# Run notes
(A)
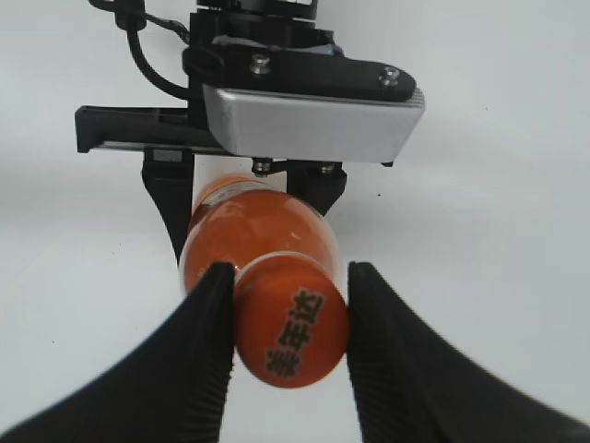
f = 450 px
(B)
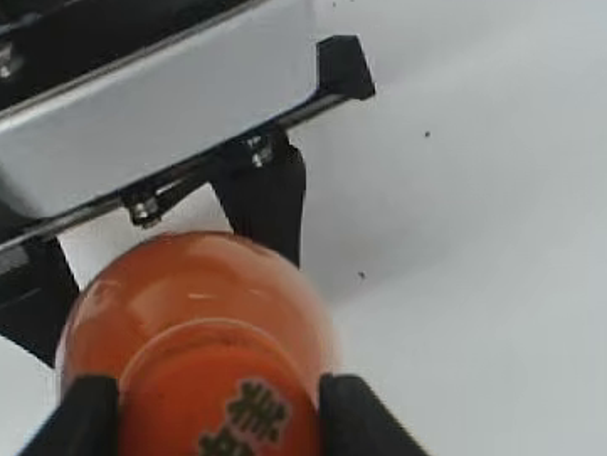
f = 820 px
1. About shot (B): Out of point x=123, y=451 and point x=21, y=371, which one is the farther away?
point x=21, y=371
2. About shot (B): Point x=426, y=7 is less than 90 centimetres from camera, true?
yes
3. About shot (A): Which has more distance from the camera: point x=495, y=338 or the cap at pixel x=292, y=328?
point x=495, y=338
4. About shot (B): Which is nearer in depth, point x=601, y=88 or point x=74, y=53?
point x=74, y=53
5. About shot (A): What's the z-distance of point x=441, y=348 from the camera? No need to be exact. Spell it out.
eight centimetres
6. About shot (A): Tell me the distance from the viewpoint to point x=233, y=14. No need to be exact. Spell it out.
twenty centimetres
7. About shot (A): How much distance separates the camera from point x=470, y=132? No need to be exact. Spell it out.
thirty-seven centimetres
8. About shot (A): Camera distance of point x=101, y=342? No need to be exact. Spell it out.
thirty-three centimetres
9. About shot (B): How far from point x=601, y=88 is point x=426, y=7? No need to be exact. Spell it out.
eight centimetres
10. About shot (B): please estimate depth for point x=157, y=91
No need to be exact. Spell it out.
fifteen centimetres
